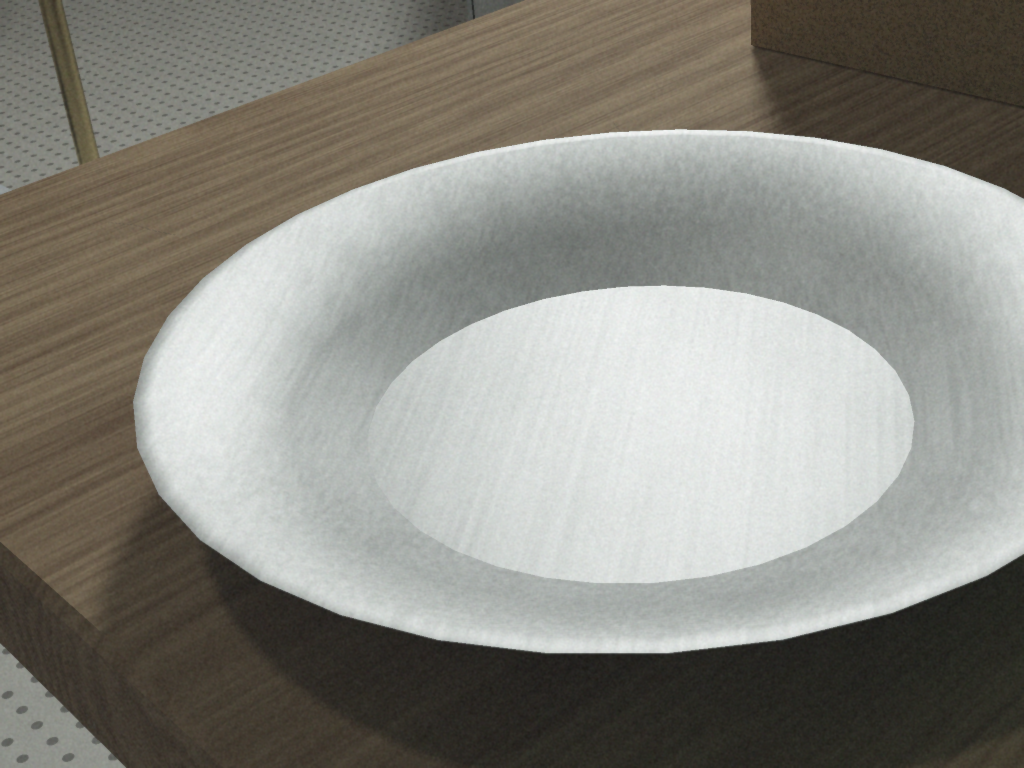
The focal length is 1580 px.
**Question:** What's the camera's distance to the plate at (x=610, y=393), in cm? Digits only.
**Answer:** 28.3

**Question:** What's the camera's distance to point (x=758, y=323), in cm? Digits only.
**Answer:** 29.9

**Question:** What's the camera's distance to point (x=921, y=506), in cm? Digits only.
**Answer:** 23.9

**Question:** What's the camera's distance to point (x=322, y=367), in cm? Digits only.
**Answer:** 28.9

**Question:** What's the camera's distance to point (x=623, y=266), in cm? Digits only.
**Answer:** 31.9

